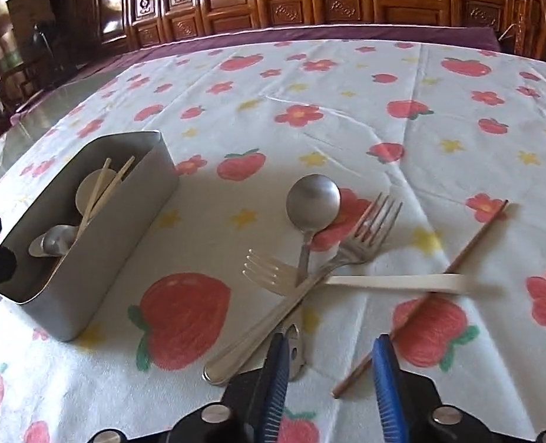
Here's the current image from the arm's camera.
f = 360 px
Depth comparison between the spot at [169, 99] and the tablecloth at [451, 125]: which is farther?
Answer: The spot at [169, 99].
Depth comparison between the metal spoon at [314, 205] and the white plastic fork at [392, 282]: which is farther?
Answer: The metal spoon.
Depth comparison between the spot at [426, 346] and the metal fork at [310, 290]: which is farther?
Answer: The metal fork at [310, 290].
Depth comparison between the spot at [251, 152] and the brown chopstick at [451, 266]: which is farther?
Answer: The spot at [251, 152].
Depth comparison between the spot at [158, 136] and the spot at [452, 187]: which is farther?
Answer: The spot at [158, 136].
